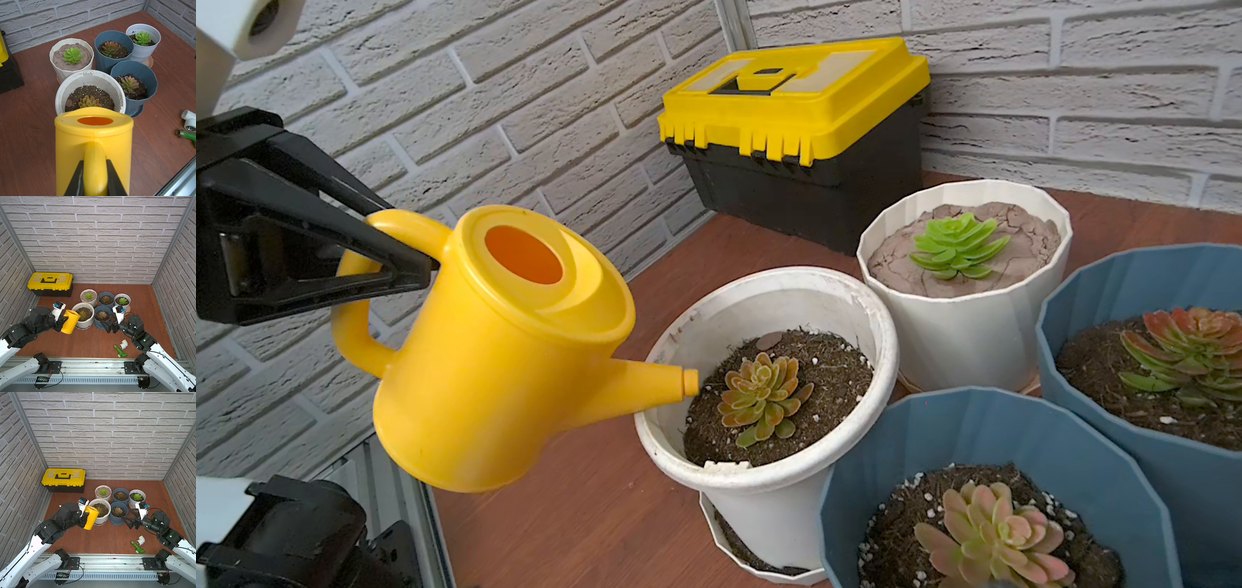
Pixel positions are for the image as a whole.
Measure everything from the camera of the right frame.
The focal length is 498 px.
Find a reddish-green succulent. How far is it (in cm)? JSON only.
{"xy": [763, 396], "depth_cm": 32.2}
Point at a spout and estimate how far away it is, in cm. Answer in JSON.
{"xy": [645, 387], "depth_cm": 28.1}
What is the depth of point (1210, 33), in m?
0.428
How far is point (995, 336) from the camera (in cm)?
33.3
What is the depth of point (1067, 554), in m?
0.232
